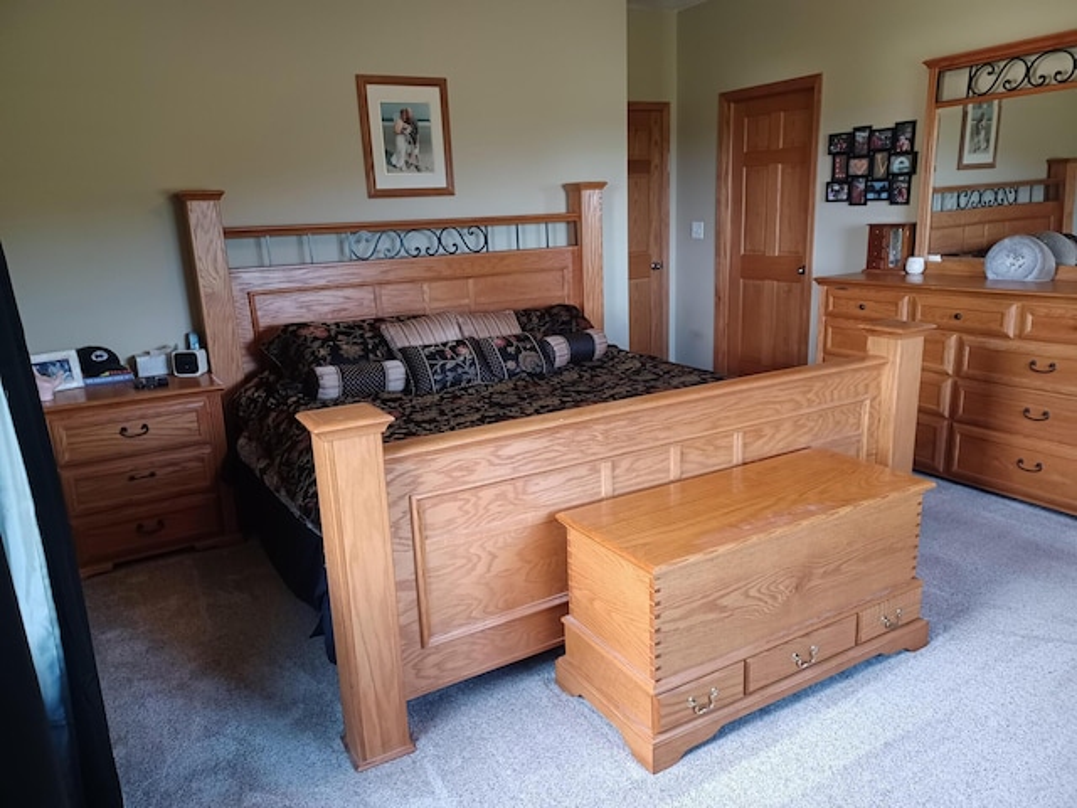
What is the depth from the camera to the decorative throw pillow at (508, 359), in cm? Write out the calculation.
Edges: (476, 340), (550, 370)
Actual span parallel to the image plane ≈ 36.6 cm
Apparent span = sqrt((550 - 476)^2 + (370 - 340)^2) = 80 px
Focal length ≈ 790 px
Depth = focal length * actual span / apparent span = 790 * 36.6 / 80 = 361.4 cm
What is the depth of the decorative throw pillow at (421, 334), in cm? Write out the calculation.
Edges: (383, 337), (459, 324)
Actual span parallel to the image plane ≈ 35.1 cm
Apparent span = sqrt((459 - 383)^2 + (337 - 324)^2) = 77 px
Depth = focal length * actual span / apparent span = 790 * 35.1 / 77 = 360.1 cm
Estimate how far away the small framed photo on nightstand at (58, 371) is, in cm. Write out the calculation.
Edges: (33, 369), (81, 369)
Actual span parallel to the image plane ≈ 20.0 cm
Apparent span = 81 - 33 = 48 px
Depth = focal length * actual span / apparent span = 790 * 20.0 / 48 = 329.2 cm
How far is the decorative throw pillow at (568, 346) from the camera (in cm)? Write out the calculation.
Edges: (542, 355), (607, 340)
Actual span parallel to the image plane ≈ 31.6 cm
Apparent span = sqrt((607 - 542)^2 + (355 - 340)^2) = 67 px
Depth = focal length * actual span / apparent span = 790 * 31.6 / 67 = 372.6 cm
